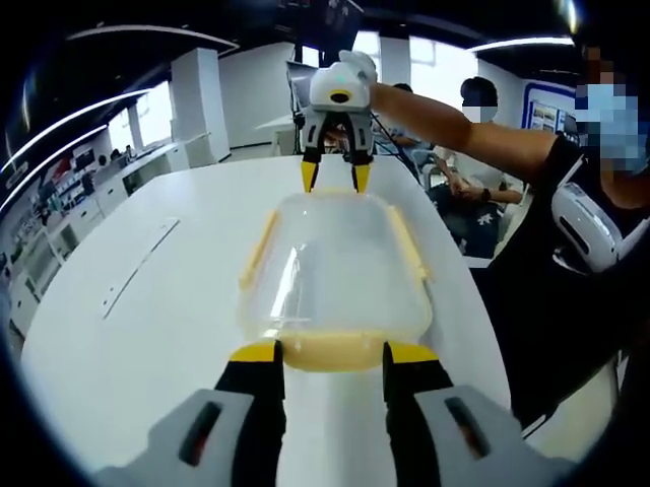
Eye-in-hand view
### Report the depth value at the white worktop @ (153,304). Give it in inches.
8.9

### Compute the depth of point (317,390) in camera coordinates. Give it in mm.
159

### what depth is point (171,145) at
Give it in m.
2.430

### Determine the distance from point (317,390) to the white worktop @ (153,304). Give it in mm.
261

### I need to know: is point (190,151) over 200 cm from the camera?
Yes.

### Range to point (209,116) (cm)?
305.4

